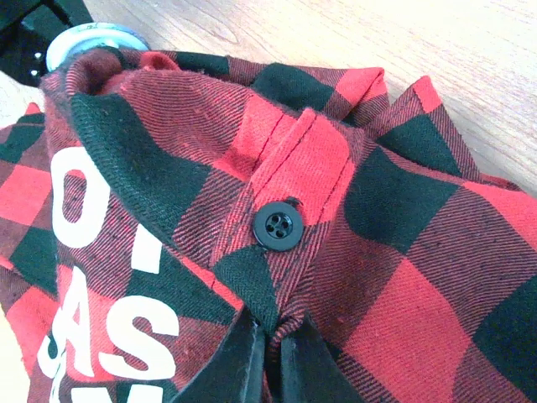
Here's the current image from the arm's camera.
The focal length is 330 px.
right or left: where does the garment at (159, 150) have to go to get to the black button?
Right.
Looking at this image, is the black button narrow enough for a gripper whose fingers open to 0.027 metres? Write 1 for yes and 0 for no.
1
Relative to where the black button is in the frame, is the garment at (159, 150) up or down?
Up.
